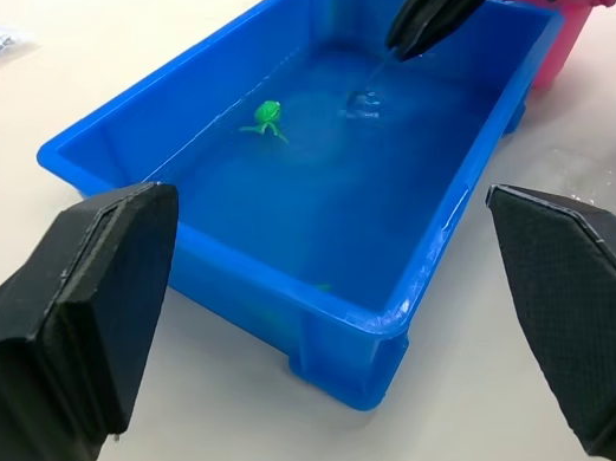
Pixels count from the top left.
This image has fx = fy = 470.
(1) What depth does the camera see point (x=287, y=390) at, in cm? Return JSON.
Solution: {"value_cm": 21.9}
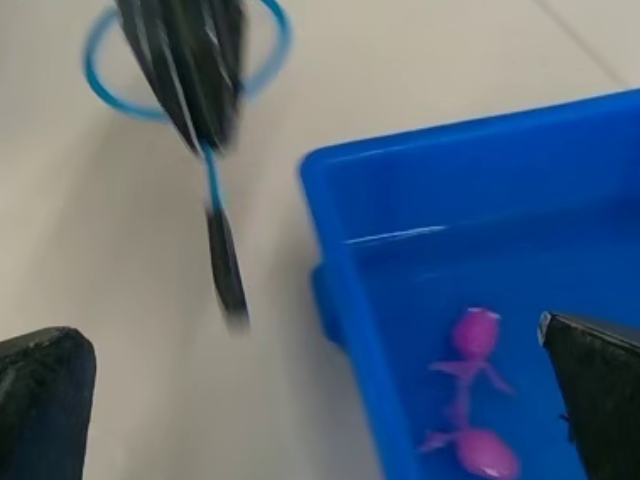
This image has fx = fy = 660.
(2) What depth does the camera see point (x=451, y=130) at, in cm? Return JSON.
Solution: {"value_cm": 27.1}
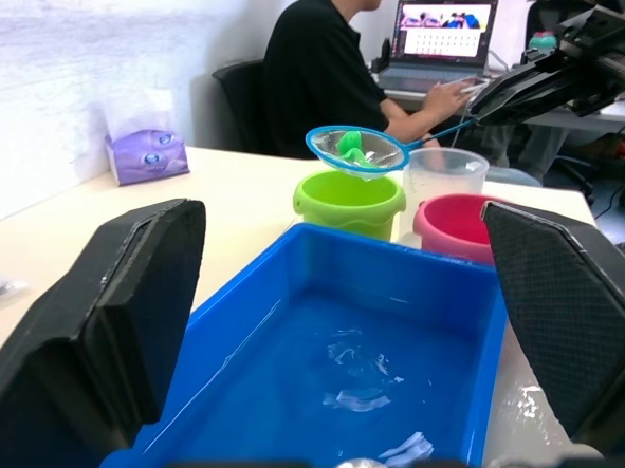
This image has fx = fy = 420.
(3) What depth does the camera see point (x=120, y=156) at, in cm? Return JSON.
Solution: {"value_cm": 68.9}
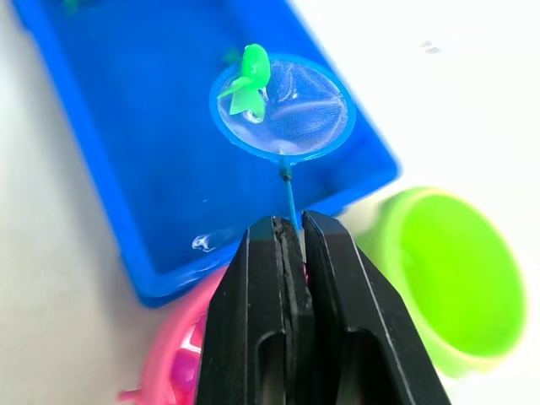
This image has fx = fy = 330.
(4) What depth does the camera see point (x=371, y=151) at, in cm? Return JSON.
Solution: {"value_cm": 24.1}
